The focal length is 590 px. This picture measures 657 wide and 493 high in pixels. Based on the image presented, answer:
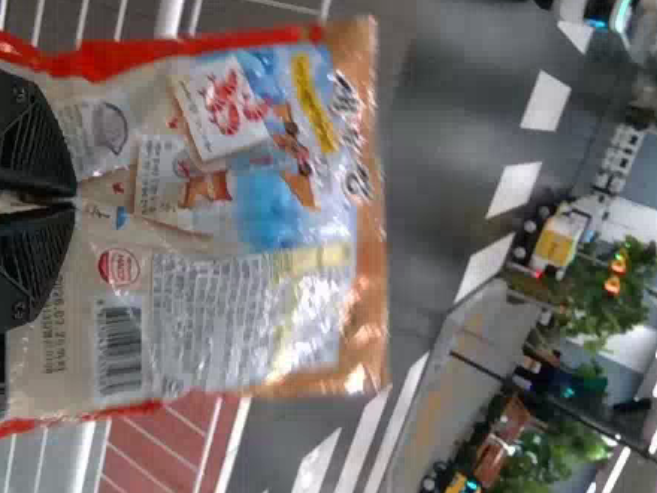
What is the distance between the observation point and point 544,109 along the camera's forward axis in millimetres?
6012

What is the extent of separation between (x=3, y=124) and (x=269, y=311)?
122mm

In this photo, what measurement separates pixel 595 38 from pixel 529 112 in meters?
1.71

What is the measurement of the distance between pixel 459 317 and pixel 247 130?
20.056 ft

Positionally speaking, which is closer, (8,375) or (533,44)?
(8,375)

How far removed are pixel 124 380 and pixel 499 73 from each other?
4700mm

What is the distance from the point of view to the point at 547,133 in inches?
256.23

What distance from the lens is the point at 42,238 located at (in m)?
0.17

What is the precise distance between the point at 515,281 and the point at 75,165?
7846mm

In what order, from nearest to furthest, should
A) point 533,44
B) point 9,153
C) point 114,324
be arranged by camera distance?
point 9,153 → point 114,324 → point 533,44

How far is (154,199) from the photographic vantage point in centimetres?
21.4

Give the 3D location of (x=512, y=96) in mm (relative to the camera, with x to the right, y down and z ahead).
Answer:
(1542, -1268, 5004)

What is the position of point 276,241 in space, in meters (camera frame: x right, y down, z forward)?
(-0.020, -0.002, 0.229)

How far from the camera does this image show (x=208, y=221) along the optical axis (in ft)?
0.72

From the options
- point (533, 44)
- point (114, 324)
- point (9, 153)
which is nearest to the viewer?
point (9, 153)

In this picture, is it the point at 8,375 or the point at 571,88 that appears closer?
the point at 8,375

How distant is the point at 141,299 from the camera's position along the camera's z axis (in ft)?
0.71

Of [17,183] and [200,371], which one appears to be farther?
[200,371]

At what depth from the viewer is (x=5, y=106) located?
14.9cm

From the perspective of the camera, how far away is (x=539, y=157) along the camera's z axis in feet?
21.72

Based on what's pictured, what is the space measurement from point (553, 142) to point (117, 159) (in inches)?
284.48

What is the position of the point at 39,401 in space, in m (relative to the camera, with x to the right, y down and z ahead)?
(-0.100, 0.054, 0.198)

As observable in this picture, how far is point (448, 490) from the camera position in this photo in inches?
295.06
